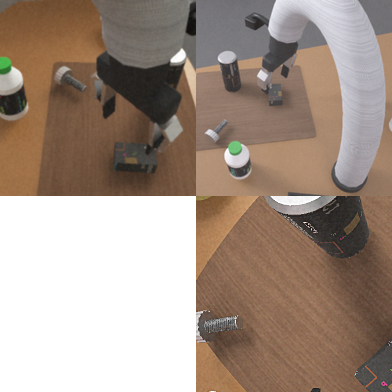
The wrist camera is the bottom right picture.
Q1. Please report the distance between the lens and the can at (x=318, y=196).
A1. 12.0 cm

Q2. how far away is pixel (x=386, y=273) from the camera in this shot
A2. 23.0 cm

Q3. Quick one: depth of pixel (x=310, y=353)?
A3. 25.7 cm

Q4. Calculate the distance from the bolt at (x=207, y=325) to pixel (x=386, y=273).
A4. 21.2 cm

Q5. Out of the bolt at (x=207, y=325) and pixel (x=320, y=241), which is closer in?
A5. pixel (x=320, y=241)

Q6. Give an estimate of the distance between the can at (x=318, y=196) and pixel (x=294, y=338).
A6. 17.6 cm

